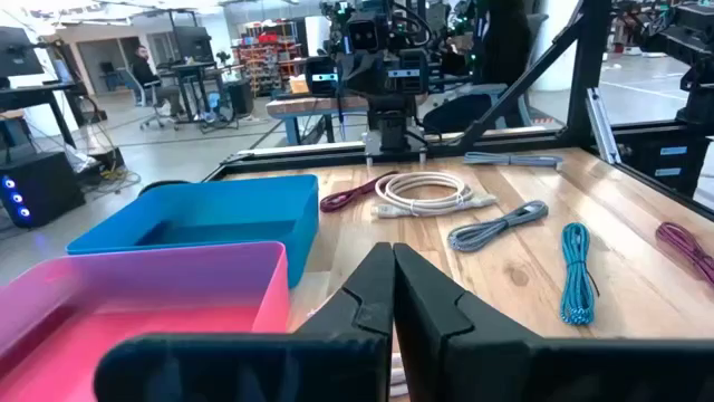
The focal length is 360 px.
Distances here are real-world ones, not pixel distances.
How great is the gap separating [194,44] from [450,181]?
195.53 inches

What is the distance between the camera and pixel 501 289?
0.356 metres

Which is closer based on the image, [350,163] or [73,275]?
[73,275]

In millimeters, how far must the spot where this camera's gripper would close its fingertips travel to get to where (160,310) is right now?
361

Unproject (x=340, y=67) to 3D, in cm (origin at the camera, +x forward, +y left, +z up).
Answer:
(53.2, 2.8, 20.1)

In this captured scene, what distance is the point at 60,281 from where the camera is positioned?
1.229 feet

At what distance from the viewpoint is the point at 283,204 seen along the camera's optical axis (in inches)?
21.81

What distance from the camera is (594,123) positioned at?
27.14 inches

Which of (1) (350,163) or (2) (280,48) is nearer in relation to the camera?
(1) (350,163)

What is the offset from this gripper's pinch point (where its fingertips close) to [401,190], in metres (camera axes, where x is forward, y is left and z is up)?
(0.501, -0.060, 0.043)

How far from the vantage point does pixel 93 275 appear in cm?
37.6

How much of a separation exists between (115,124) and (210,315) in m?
5.103

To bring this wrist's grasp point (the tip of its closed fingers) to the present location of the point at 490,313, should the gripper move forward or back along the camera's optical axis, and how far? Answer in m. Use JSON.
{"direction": "back", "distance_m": 0.044}

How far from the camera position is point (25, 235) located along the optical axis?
2.603 m

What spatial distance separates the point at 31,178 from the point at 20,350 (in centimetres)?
335.5

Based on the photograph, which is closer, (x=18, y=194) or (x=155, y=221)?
(x=155, y=221)

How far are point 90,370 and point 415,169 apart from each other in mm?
569

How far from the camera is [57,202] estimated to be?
2943 millimetres

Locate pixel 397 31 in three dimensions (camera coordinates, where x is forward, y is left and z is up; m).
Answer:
(0.630, -0.067, 0.302)

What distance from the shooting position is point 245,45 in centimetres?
465.3

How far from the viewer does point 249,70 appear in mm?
4752

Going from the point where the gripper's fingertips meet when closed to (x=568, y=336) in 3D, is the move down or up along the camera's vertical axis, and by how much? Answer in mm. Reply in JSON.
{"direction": "down", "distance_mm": 90}

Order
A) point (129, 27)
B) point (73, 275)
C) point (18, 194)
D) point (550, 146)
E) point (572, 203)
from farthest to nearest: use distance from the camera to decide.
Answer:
point (129, 27), point (18, 194), point (550, 146), point (572, 203), point (73, 275)

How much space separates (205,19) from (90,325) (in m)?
5.123

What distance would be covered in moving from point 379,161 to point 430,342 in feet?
2.312

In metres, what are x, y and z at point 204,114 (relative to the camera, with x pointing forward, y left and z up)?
(4.738, 2.041, 1.182)

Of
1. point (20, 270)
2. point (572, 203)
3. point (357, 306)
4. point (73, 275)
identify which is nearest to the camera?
point (357, 306)
